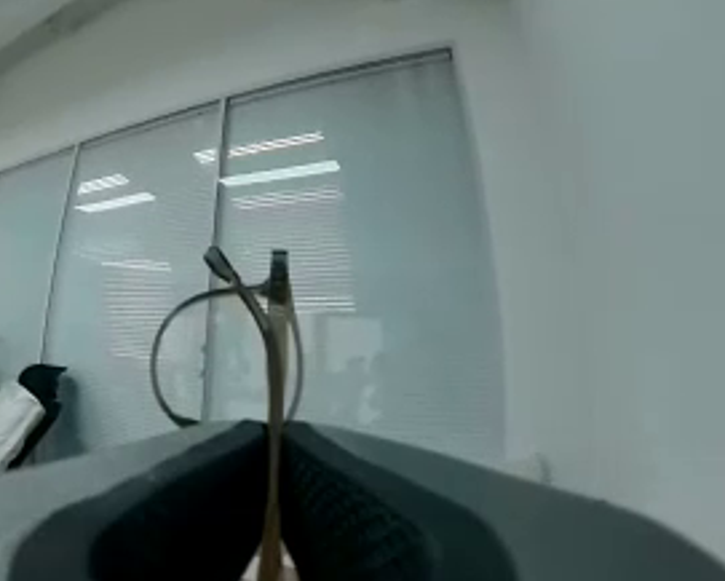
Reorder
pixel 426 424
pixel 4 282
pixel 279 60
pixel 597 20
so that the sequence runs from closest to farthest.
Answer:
pixel 597 20, pixel 426 424, pixel 279 60, pixel 4 282

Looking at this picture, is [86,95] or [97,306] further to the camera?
[86,95]

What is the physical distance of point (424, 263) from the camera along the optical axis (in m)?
1.430

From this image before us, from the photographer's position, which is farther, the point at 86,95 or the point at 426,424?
the point at 86,95

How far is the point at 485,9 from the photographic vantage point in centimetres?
149.6

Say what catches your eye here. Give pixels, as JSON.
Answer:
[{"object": "glasses", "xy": [274, 464]}]

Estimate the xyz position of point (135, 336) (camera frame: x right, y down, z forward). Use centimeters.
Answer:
(-102.1, 23.5, 166.3)

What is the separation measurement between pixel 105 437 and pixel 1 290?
1343mm

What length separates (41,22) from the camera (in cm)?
206.1

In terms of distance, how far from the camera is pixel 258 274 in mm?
1567

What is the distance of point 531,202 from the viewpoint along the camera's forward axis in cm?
135.6

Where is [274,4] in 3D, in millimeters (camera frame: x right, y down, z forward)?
(-413, -1499, 1763)

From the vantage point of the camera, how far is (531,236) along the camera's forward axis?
134.0 centimetres

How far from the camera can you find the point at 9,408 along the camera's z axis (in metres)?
1.297

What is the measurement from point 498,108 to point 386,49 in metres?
0.556

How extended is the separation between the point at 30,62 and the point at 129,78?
5.049 feet

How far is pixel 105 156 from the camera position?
1.903 meters

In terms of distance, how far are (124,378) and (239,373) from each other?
2.028 ft
